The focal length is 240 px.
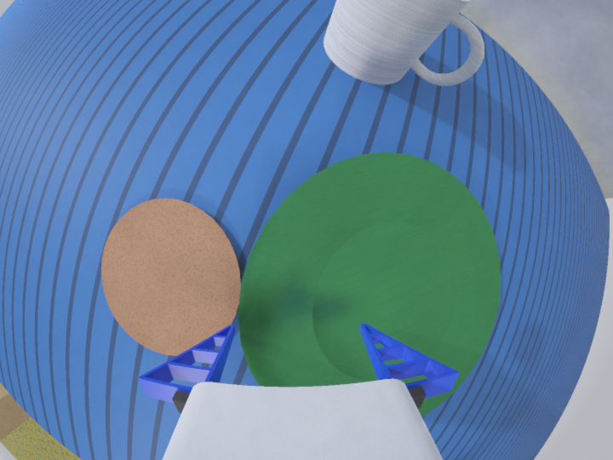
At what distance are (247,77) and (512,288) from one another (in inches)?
12.21

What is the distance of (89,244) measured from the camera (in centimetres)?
12.6

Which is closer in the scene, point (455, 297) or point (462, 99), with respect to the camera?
point (455, 297)

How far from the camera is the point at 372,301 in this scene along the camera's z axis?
0.498ft

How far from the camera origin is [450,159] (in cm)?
17.4

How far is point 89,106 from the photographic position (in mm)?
128

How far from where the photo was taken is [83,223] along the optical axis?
126 mm

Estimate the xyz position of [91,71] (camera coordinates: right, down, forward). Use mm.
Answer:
(-203, -149, 128)

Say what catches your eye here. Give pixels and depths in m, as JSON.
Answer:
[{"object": "plate", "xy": [372, 270], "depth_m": 0.153}, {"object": "mug", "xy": [397, 38], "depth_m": 0.113}, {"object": "coaster", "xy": [170, 275], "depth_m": 0.133}]

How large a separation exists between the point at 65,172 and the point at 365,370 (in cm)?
28.1

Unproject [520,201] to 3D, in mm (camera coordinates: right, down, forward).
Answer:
(233, -31, 190)

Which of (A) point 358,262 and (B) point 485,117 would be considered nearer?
(A) point 358,262

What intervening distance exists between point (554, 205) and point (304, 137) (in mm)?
350

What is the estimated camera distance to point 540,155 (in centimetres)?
20.7

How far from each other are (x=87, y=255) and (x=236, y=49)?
0.20 meters

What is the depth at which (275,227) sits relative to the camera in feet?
0.43

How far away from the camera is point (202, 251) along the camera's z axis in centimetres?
13.7
